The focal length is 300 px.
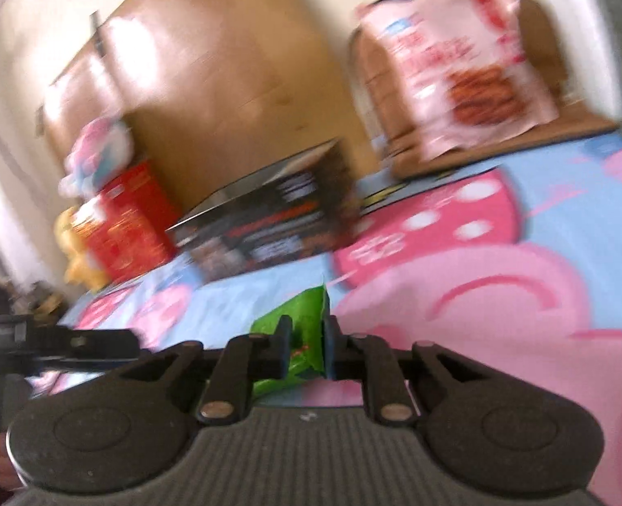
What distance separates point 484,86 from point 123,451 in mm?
442

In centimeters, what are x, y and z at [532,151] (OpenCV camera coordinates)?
(25.5, -11.6, 27.1)

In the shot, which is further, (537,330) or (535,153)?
(535,153)

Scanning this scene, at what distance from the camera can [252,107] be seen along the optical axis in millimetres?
474

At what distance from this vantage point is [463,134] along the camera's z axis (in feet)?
1.15

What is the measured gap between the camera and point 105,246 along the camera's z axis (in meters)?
0.55

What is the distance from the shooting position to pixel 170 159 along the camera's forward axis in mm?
554

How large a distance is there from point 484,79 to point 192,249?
0.43 metres

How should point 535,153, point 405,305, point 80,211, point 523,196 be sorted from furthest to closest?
point 80,211 > point 535,153 > point 523,196 > point 405,305

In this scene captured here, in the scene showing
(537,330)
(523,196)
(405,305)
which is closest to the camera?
(537,330)

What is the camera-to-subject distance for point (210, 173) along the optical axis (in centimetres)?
56.0

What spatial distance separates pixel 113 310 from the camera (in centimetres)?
44.7

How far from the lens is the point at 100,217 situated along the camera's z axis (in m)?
0.47

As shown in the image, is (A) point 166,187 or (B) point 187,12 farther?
(A) point 166,187

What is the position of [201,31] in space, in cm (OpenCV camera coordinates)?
(-18.5, -37.8, 39.7)

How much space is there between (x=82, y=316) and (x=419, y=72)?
0.76 m

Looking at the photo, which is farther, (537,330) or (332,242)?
(332,242)

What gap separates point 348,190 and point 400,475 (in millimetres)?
298

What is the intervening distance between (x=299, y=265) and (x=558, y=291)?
0.736ft

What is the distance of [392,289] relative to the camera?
0.678 ft

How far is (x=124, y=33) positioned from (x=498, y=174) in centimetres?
67.9

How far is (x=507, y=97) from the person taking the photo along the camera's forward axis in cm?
30.4

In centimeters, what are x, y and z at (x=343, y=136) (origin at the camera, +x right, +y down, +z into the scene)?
(5.6, -19.7, 49.0)
